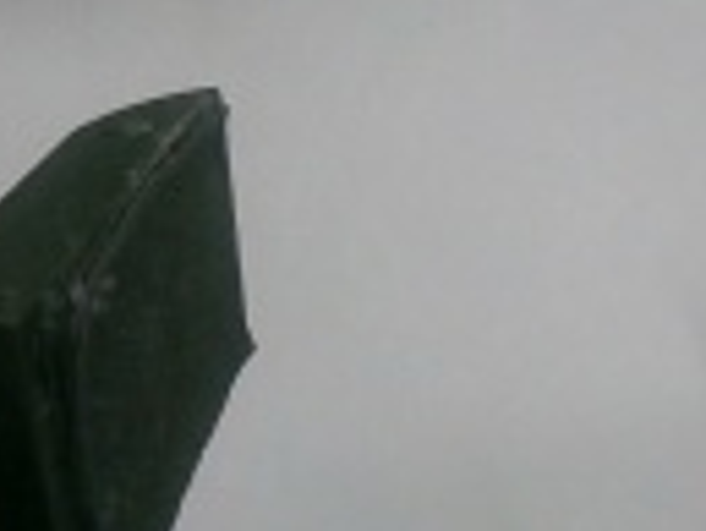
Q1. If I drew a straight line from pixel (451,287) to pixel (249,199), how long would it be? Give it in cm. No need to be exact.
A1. I'd say 7 cm.

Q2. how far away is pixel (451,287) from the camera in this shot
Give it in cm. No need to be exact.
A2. Its depth is about 29 cm.

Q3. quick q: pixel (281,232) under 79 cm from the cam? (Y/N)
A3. Y

